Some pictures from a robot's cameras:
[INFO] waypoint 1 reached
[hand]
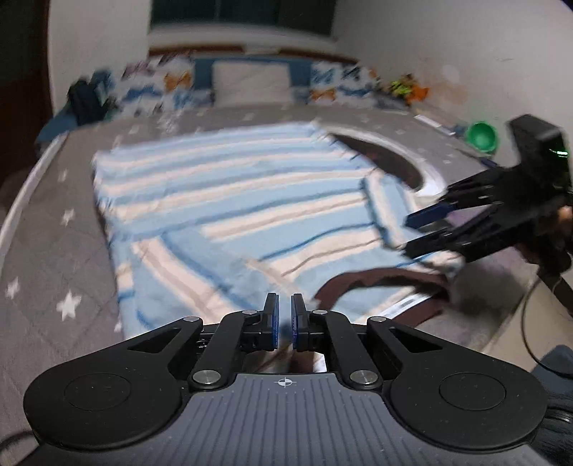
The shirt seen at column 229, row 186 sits 28.7 cm from the camera.
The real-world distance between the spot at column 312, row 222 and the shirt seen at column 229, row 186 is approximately 10.0 cm.
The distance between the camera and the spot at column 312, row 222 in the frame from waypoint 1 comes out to 26.0 cm.
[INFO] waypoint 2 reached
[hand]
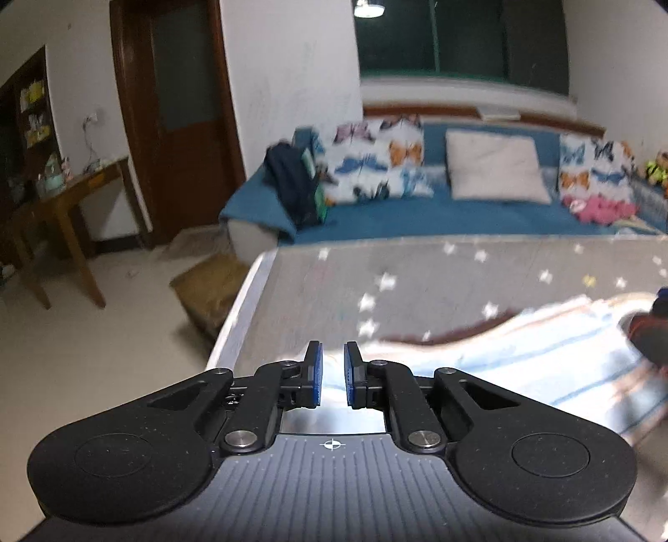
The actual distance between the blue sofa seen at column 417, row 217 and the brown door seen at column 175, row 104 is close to 192.4 cm.
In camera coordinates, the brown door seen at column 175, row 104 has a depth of 185.6 cm.
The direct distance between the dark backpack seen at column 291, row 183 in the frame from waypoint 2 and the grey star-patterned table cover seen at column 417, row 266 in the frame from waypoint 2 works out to 89.3 cm.
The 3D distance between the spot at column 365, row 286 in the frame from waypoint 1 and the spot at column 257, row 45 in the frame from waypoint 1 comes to 236.0 cm.
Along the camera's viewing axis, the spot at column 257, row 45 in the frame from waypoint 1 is 184.8 cm out.
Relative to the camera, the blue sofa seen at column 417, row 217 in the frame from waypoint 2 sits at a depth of 134.7 cm.
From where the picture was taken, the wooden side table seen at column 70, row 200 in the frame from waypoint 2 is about 130.9 cm away.
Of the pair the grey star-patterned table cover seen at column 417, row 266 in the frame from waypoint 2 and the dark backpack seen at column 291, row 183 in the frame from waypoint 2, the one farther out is the dark backpack.
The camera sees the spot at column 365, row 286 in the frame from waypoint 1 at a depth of 20.3 cm.
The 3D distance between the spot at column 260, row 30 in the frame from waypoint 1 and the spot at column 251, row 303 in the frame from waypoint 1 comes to 279.9 cm.
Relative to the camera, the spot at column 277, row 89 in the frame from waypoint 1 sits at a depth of 172.5 cm.
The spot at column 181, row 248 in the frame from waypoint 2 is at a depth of 214.2 cm.
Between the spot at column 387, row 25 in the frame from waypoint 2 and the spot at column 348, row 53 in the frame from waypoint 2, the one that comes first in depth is the spot at column 348, row 53 in the frame from waypoint 2.
